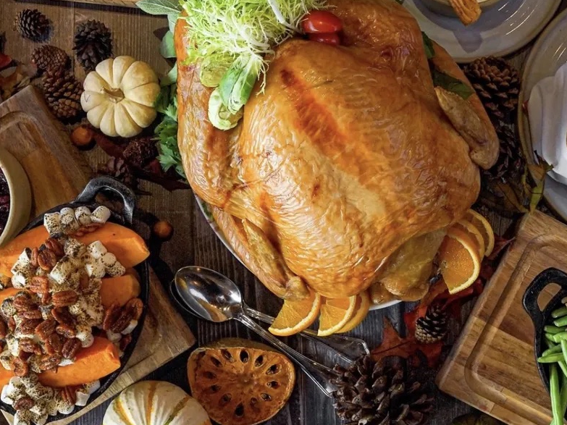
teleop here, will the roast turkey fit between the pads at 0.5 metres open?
Yes
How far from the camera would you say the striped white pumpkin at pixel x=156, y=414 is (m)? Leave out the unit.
0.900
